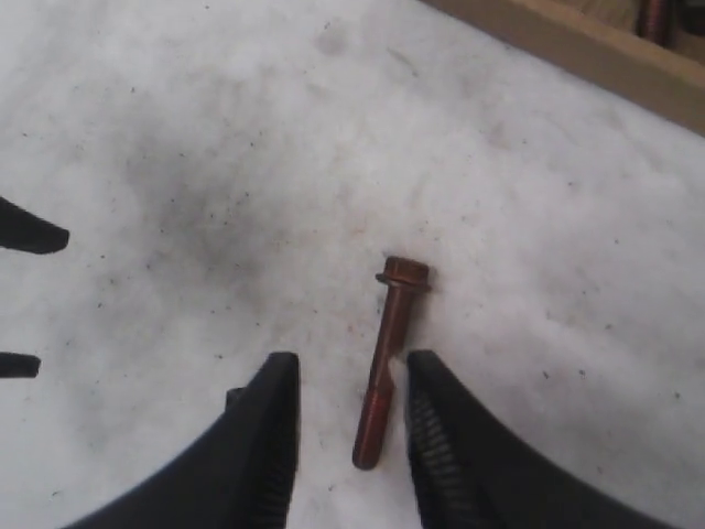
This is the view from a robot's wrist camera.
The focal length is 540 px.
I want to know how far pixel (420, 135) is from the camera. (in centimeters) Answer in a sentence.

In this image, the depth of pixel (420, 135) is roughly 20.1 centimetres.

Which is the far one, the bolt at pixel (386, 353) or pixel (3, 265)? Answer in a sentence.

Measured from the camera, the farther of the bolt at pixel (386, 353) and pixel (3, 265) is pixel (3, 265).

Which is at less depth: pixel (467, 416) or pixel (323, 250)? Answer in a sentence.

Comparing pixel (467, 416) and pixel (323, 250), the smaller distance from the camera belongs to pixel (467, 416).

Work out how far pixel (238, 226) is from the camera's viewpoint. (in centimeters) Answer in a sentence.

The estimated depth of pixel (238, 226) from the camera is 22.0 centimetres.

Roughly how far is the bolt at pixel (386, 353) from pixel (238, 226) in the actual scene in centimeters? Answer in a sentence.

In the real scene, the bolt at pixel (386, 353) and pixel (238, 226) are separated by 8.0 centimetres, point to point.

